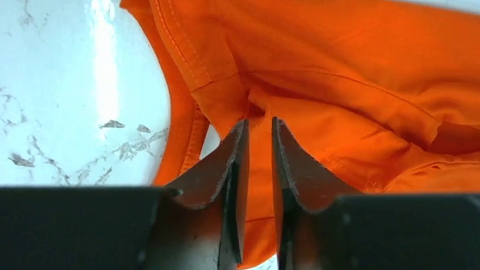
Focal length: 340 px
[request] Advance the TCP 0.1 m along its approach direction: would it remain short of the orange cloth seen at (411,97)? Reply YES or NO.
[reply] NO
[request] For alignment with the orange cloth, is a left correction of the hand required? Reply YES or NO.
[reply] NO
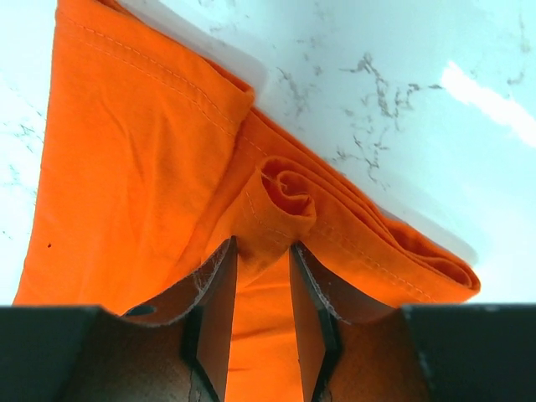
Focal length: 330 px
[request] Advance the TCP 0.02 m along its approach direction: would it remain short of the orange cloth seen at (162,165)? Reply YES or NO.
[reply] YES
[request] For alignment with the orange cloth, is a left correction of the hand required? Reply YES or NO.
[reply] YES
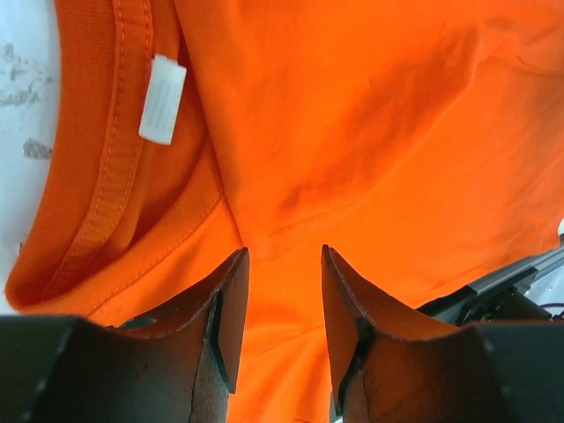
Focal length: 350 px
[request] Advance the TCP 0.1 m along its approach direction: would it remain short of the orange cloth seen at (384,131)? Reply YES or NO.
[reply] NO
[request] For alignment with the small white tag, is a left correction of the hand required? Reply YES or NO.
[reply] YES
